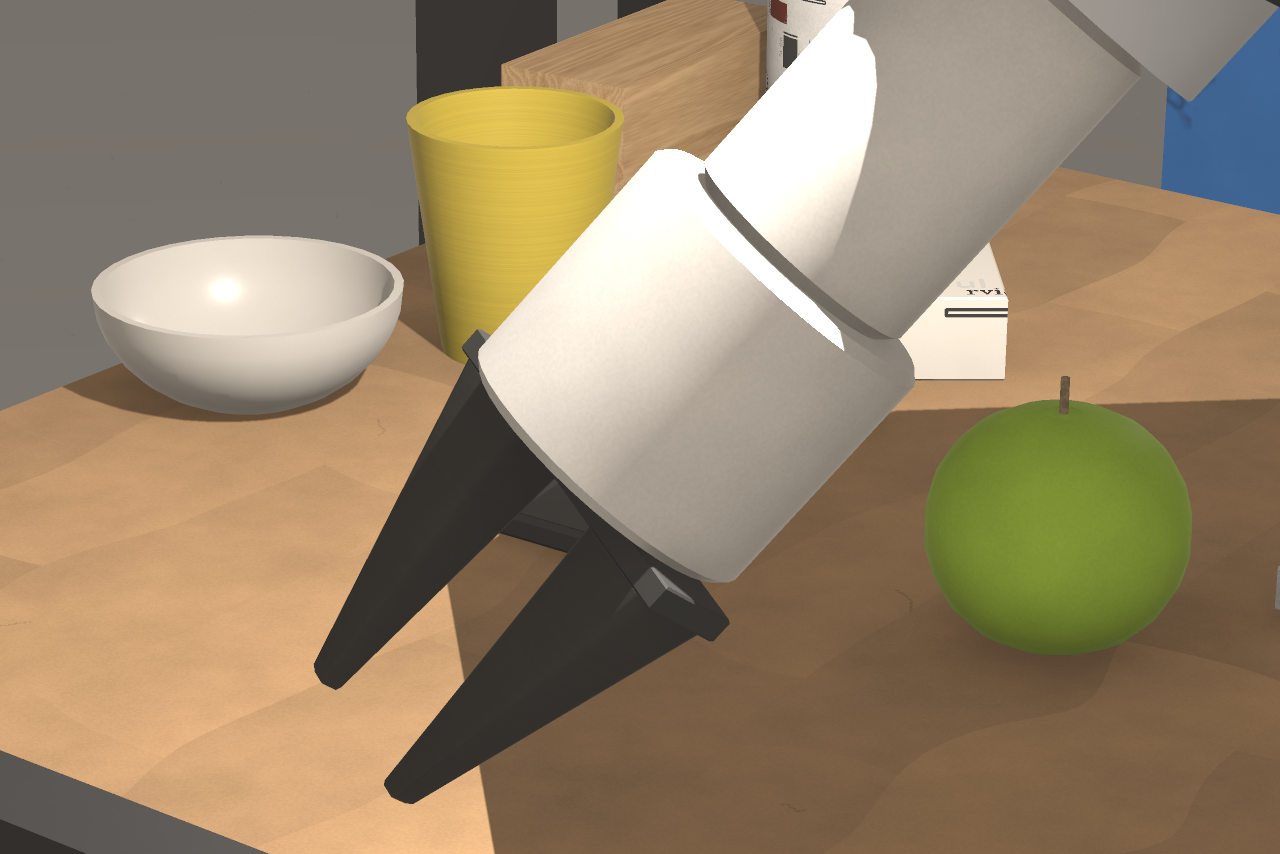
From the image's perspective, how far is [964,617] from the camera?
3.376ft

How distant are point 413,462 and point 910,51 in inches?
18.23

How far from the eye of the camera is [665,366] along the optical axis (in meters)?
0.732

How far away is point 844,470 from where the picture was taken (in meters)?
1.163

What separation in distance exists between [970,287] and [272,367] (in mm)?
232

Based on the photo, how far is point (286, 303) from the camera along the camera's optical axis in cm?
125.3

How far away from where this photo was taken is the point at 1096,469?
1005mm

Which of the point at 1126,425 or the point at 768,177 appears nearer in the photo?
the point at 768,177

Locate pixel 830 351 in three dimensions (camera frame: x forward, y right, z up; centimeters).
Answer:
(73.2, 3.7, 1.5)

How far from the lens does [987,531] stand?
39.66 inches

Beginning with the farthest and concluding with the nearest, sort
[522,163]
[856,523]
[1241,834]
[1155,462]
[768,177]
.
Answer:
[522,163], [856,523], [1155,462], [1241,834], [768,177]

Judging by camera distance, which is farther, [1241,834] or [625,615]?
[1241,834]

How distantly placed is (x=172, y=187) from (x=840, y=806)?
8.284ft

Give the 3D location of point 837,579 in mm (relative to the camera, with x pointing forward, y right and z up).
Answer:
(1086, 57, -44)

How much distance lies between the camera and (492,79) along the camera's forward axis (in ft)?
9.211

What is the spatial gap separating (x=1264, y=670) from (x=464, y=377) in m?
0.325

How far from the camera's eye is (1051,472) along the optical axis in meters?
1.004
